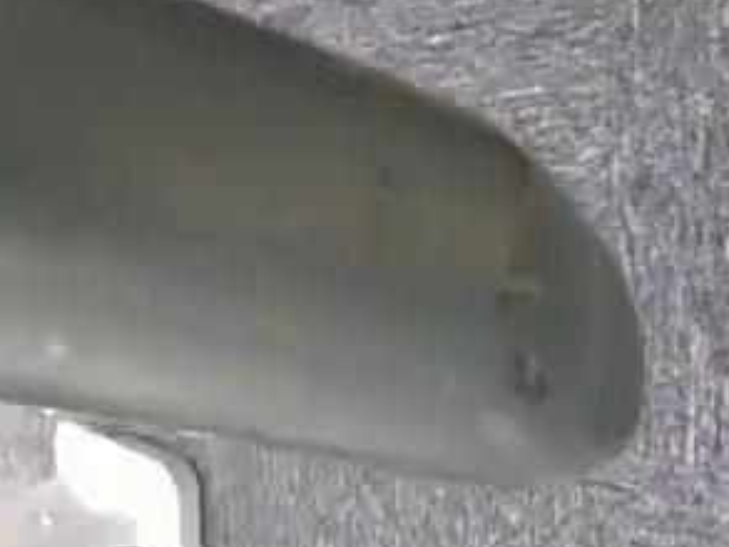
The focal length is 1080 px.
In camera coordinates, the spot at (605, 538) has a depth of 25 inches.
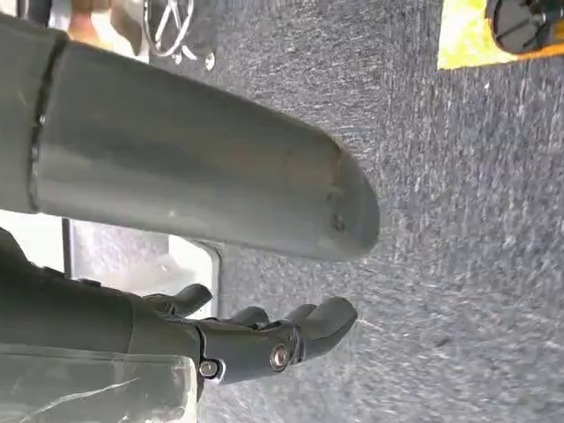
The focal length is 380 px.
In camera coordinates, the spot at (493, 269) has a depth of 19 inches.
